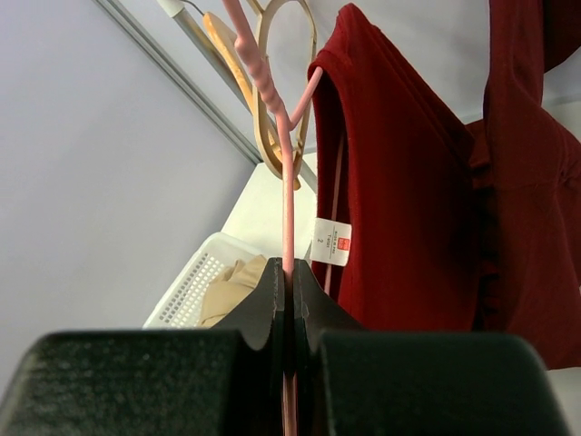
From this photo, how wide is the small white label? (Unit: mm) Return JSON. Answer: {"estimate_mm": 21}
